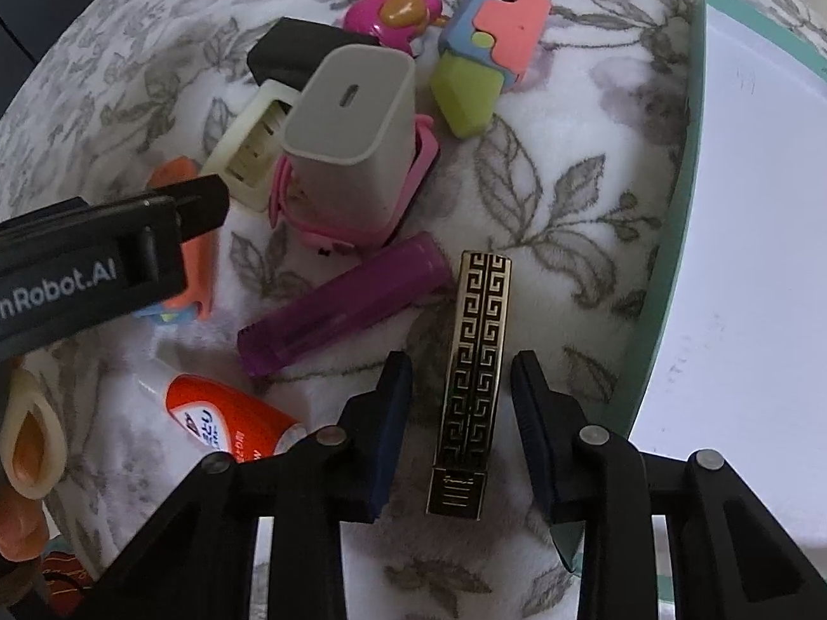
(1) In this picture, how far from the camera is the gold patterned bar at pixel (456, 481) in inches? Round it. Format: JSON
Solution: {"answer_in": 4}
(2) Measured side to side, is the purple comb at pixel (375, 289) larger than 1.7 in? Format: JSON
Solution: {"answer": false}
